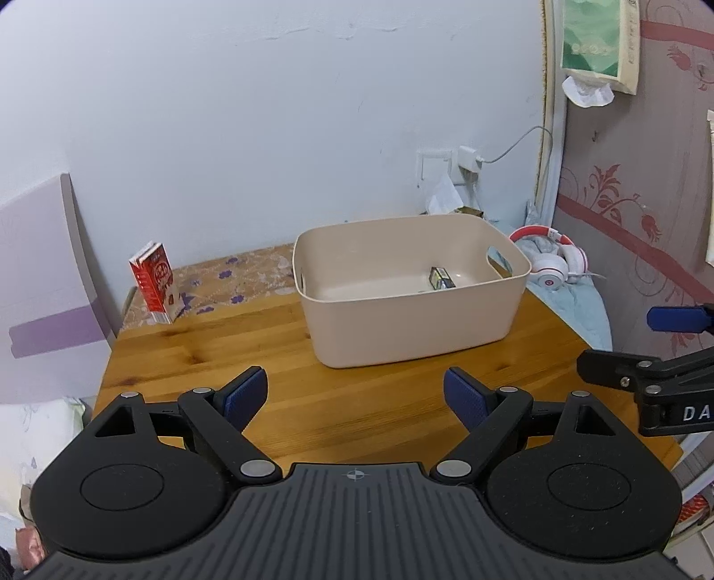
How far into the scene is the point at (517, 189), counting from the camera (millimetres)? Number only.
827
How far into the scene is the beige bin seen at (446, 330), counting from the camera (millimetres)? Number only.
385
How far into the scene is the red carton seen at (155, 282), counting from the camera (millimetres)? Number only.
465
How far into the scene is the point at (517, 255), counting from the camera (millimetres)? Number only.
416
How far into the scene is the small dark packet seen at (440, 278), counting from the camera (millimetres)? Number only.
521
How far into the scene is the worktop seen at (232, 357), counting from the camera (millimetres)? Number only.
445
